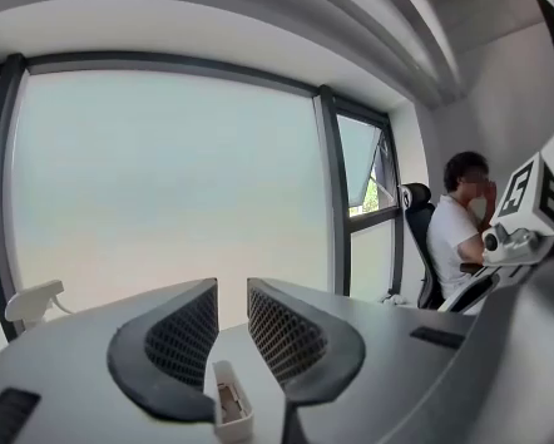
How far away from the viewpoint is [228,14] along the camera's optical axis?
0.40 meters

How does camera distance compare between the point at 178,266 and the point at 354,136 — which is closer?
the point at 178,266

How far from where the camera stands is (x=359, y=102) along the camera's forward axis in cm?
123.6

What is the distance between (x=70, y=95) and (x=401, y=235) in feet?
7.82

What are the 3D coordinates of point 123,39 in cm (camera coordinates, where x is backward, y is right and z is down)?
(-34.8, -54.9, -68.2)

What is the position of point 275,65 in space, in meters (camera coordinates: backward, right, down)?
(-0.749, 0.027, -0.764)

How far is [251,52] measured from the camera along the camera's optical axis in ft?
2.04

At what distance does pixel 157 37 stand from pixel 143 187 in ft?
2.03

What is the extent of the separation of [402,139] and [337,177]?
3.209ft

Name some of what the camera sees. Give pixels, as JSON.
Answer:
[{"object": "windows", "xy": [163, 179]}]

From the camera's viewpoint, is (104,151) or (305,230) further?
(305,230)

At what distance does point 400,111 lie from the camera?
1.41 metres

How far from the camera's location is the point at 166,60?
52.1 centimetres

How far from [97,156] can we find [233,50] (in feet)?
2.42

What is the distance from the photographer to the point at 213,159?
2.508ft

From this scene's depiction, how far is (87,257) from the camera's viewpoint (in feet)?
1.66

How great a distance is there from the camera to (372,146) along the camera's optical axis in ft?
5.38

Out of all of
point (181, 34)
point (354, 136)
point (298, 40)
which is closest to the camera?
point (181, 34)
